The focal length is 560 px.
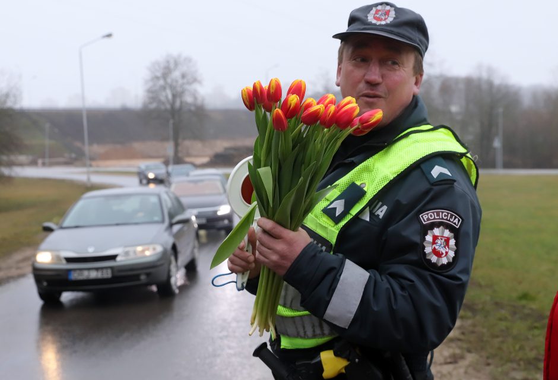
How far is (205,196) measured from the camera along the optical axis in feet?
50.5

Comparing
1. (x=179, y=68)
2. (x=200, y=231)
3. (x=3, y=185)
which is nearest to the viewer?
(x=200, y=231)

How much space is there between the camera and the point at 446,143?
2.01 metres

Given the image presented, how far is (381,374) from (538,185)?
3535 centimetres

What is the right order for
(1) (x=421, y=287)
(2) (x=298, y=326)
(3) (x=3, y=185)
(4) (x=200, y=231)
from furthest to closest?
(3) (x=3, y=185), (4) (x=200, y=231), (2) (x=298, y=326), (1) (x=421, y=287)

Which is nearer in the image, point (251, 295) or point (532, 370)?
point (532, 370)

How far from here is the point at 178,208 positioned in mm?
10219

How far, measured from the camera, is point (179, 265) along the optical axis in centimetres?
877

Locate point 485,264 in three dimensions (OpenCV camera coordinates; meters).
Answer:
(3.59, 1.30, 9.81)

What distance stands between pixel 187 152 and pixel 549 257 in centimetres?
7156

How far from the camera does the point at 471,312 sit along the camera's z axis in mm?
6777

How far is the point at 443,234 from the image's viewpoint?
1.75 m

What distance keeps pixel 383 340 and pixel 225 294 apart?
22.3ft

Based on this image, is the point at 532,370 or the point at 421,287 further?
the point at 532,370

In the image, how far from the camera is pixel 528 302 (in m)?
7.01

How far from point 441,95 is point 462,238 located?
33.9 meters

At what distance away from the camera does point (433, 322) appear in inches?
68.3

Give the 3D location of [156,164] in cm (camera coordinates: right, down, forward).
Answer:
(-1108, -228, 5100)

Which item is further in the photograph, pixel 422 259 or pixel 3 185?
pixel 3 185

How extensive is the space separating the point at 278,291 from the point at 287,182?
1.36ft

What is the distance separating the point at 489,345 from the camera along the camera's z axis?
17.8 ft

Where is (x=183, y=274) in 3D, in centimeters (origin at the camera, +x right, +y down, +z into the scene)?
(-170, 151, 1005)

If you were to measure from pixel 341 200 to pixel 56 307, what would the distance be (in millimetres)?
6863
